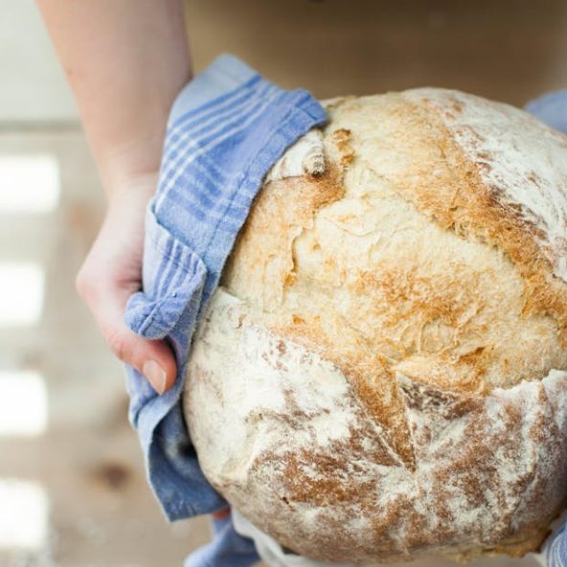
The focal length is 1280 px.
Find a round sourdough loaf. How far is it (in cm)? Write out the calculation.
Location: (410, 333)
Edges: (303, 553), (513, 110)
Span in pixels = √((513 − 303)² + (553 − 110)²) = 490 px
Actual span ≈ 25.0 cm
Depth = focal length × actual span / span in pixels = 1280 × 25.0 / 490 = 65.3 cm
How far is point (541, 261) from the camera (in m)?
0.645
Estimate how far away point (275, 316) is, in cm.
65.7
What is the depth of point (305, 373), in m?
0.641
